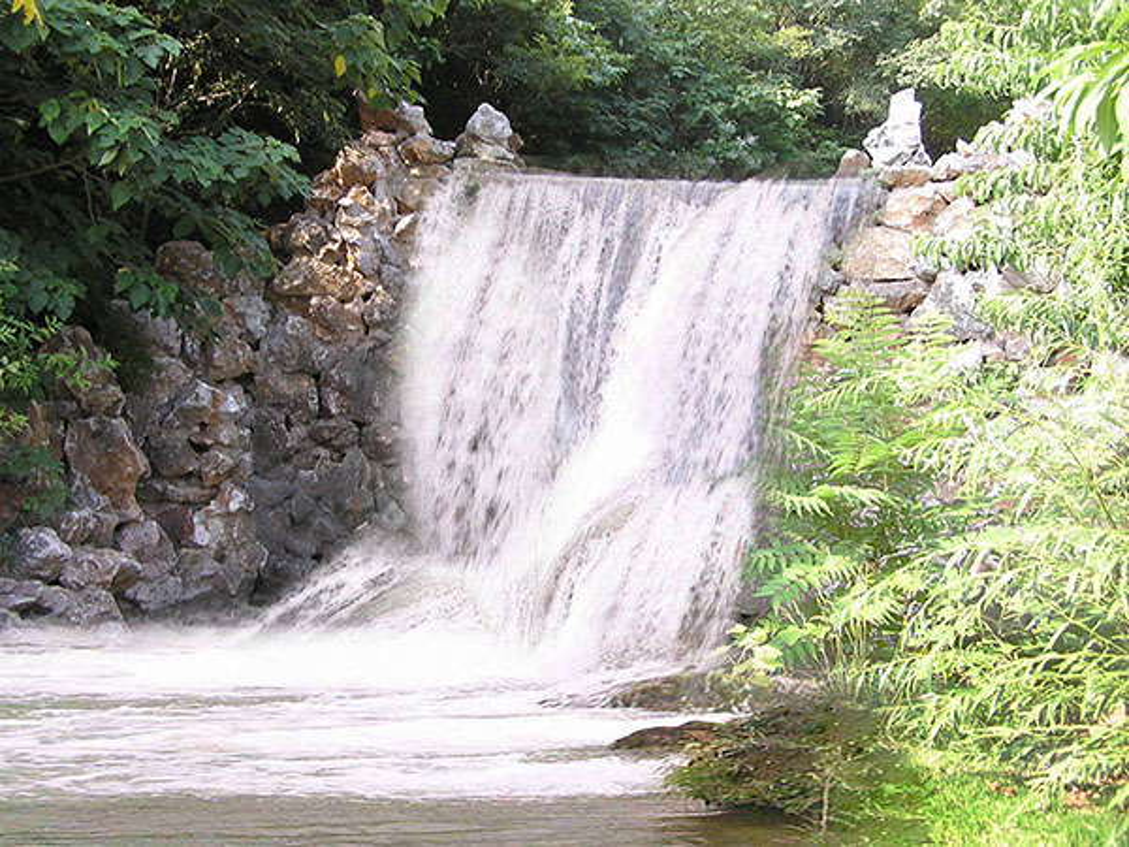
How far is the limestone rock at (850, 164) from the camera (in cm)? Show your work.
Edges: (837, 167), (871, 167)
Real size ≈ 24.0 cm
Size in the image = 871 - 837 = 34 px
Focal length ≈ 1270 px
Distance = focal length × real size / size in the image = 1270 × 24.0 / 34 = 896.5 cm
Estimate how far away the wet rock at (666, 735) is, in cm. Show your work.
Edges: (610, 746), (720, 730)
Real size ≈ 37.3 cm
Size in the image = √((720 - 610)² + (746 - 730)²) = 111 px
Distance = focal length × real size / size in the image = 1270 × 37.3 / 111 = 426.8 cm
